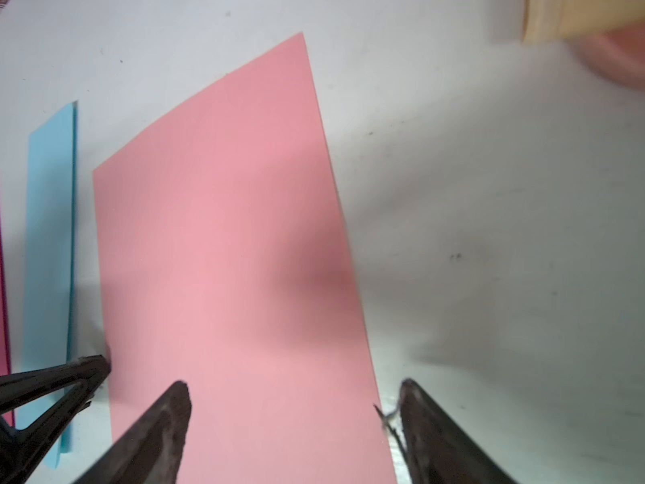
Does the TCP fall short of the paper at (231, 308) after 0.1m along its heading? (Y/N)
N.
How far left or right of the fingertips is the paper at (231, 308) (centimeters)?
Left: 4.0cm.
